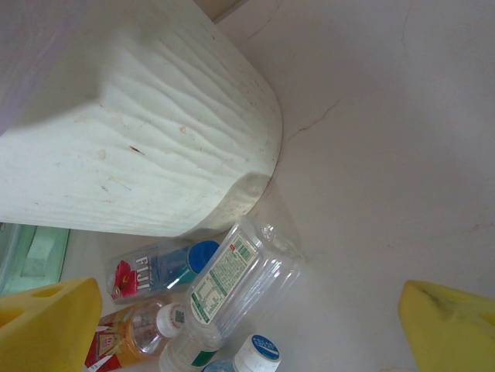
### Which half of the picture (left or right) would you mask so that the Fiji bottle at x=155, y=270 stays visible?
right

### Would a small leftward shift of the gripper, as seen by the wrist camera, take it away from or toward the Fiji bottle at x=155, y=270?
toward

